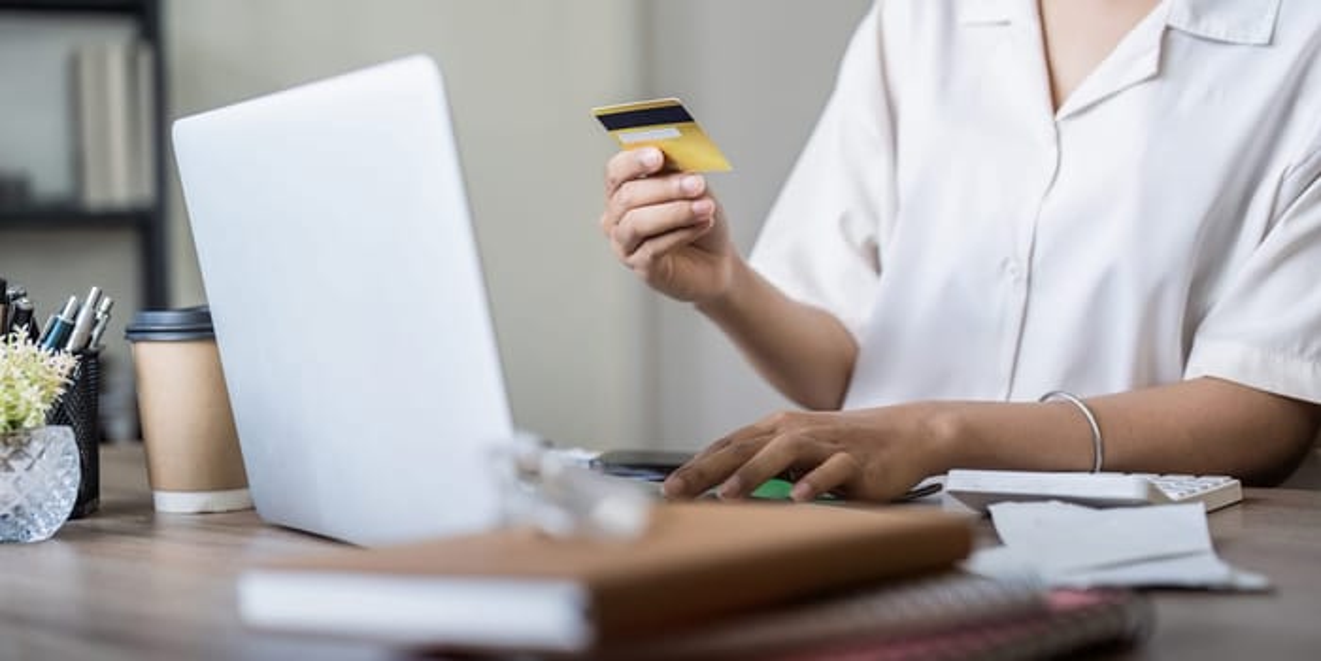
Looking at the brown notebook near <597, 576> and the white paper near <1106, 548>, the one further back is the white paper.
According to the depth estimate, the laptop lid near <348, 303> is 1.11m from the camera.
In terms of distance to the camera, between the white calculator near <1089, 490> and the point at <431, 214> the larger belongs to the white calculator near <1089, 490>.
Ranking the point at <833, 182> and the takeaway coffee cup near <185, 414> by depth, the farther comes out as the point at <833, 182>.
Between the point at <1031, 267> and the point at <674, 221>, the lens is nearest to the point at <674, 221>.
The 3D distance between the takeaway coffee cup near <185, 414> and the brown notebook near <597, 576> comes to 0.60m.
